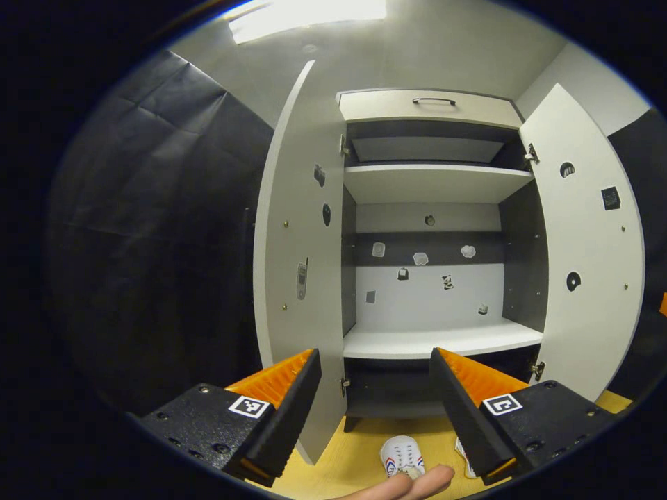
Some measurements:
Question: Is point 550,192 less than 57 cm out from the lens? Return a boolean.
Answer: true

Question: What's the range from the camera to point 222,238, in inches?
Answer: about 28.4 in

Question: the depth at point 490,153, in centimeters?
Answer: about 52.4 cm

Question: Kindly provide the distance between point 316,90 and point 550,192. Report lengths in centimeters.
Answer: about 51.8 cm

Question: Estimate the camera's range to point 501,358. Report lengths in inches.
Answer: about 19.4 in

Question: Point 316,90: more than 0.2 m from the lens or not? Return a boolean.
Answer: true

